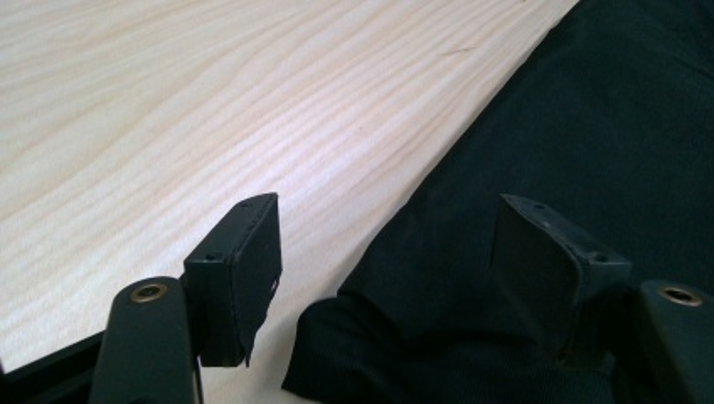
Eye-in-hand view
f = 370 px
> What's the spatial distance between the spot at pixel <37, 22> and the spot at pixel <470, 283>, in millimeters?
234 mm
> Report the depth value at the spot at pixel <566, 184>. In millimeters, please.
166 mm
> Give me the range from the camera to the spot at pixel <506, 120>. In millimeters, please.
182 mm
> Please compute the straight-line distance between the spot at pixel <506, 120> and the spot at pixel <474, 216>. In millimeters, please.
63 mm
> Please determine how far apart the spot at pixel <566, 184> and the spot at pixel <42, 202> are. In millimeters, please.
212 mm
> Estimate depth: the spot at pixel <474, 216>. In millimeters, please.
149 mm
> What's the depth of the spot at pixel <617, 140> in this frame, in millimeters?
186 mm
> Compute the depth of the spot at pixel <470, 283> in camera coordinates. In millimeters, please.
134 mm
